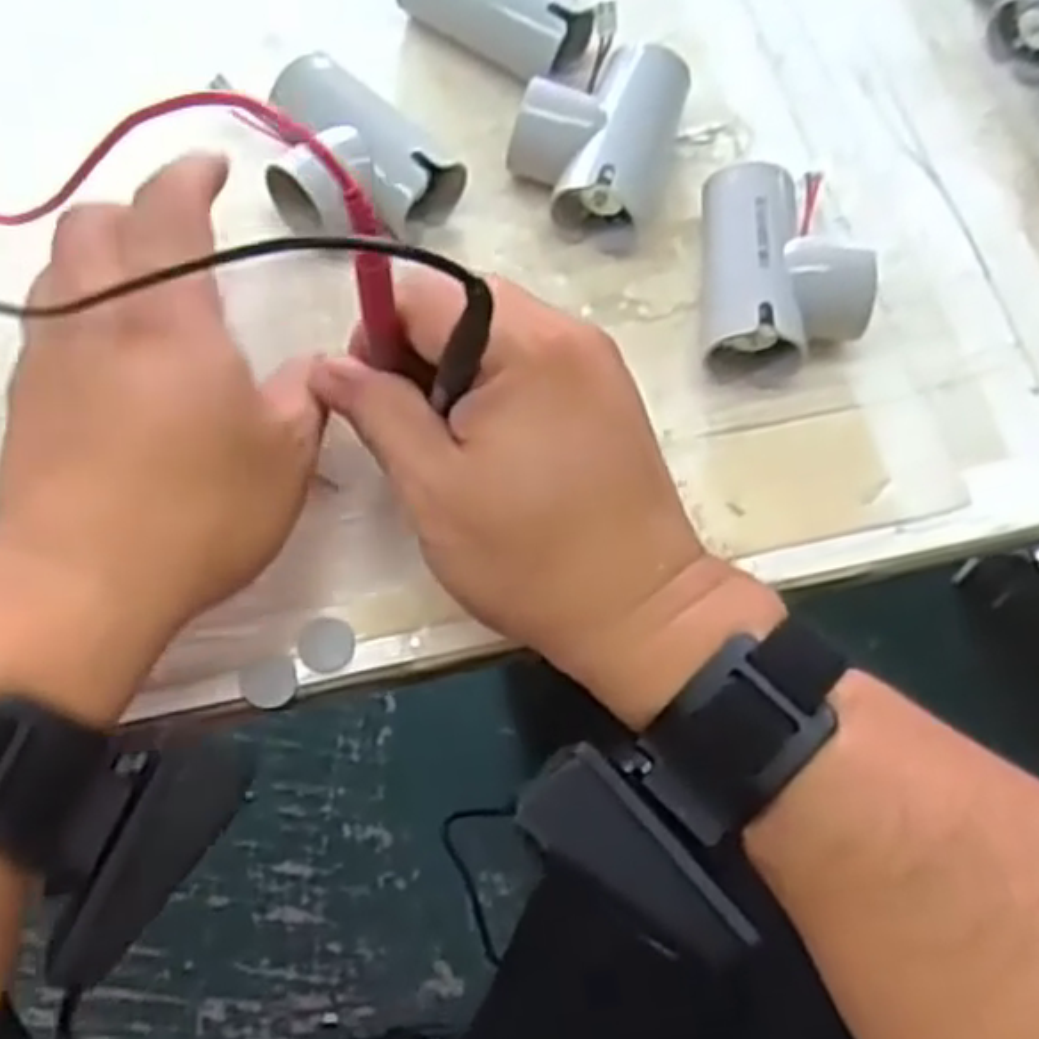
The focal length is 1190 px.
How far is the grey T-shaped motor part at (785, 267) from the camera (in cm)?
41.8
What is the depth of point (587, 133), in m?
0.426
